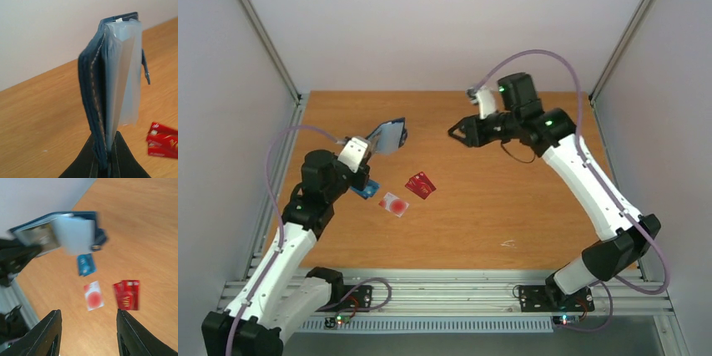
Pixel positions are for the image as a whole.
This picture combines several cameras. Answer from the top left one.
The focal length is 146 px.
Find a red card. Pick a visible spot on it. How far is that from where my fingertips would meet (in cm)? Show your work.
Where the fingertips would meet: pixel (105, 139), depth: about 9.5 cm
Red card: pixel (169, 142), depth: about 31.0 cm
Forward = object depth - fingertip depth = 31.0 - 9.5 = 21.5 cm
Right of the fingertips: about 13.9 cm
Down from the fingertips: about 8.5 cm
Straight-line distance = sqrt(forward^2 + right^2 + down^2) = sqrt(21.5^2 + 13.9^2 + 8.5^2) = 27.0 cm
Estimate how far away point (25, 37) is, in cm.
45.4
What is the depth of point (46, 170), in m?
0.315
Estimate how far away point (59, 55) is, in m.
0.539
